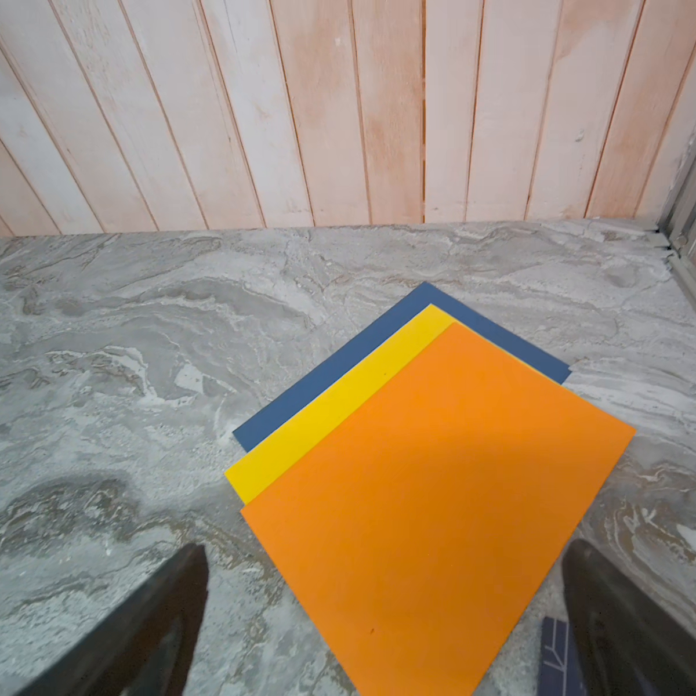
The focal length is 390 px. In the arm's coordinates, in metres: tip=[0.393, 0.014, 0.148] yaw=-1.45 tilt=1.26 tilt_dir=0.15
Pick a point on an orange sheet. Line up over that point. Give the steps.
Orange sheet: pixel (416, 525)
Going straight down, the gripper lands at: (418, 666)
Offset right in the picture ≈ 0.001 m
Offset up in the picture ≈ 0.061 m
Picture right, in the arm's axes = (cos(yaw), sin(yaw)) = (cos(-1.45), sin(-1.45)) = (0.121, -0.993)
Picture up, in the arm's axes = (-sin(yaw), cos(yaw)) = (0.993, 0.121)
Move = offset right * picture right + offset up * picture up = 0.001 * (0.121, -0.993) + 0.061 * (0.993, 0.121) = (0.061, 0.006) m
Target = tip + move = (0.393, 0.014) + (0.061, 0.006) = (0.454, 0.020) m
Distance to move = sqrt(0.061^2 + 0.006^2) = 0.061 m
Lined up before moving (within 0.02 m)? 0.061 >= 0.02, so no
